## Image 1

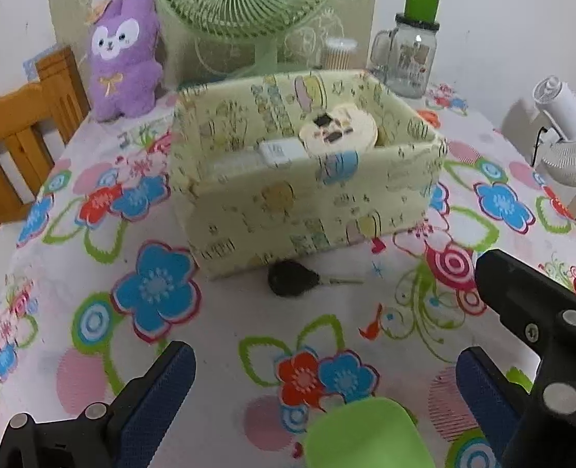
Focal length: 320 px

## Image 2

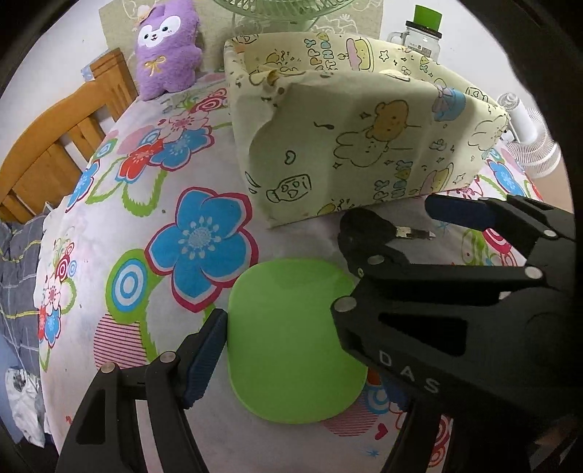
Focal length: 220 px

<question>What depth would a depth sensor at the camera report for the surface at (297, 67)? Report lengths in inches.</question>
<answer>6.3 inches</answer>
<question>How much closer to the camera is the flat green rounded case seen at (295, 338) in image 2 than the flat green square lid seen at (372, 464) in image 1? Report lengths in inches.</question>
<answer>1.8 inches</answer>
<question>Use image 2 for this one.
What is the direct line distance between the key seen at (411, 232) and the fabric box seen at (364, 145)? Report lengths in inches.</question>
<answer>3.2 inches</answer>
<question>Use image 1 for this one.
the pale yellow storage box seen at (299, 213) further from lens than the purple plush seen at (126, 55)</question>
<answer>No</answer>
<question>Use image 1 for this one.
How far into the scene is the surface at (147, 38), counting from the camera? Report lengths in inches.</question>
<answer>15.5 inches</answer>
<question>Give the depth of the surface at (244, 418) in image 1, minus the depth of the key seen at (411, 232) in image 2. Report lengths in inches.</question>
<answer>1.4 inches</answer>
